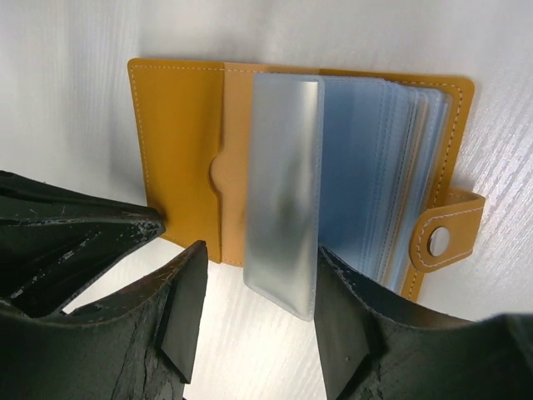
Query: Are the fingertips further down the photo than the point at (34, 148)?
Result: Yes.
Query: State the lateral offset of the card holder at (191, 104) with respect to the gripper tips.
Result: Left 1.3 inches.
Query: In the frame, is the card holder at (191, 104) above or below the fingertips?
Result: Above.
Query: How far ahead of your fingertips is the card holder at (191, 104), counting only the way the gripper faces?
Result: 2.4 inches.
